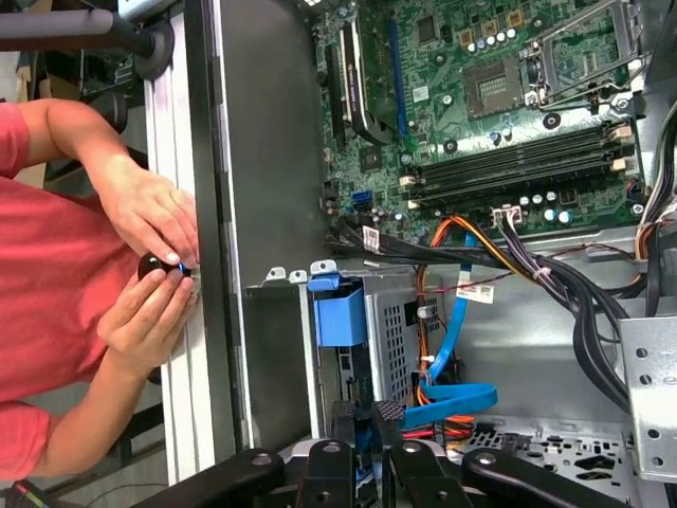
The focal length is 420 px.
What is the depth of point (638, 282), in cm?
25.3
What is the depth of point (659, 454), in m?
0.155
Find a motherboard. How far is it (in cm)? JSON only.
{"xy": [445, 122], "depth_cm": 34.6}
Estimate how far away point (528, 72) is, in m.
0.313
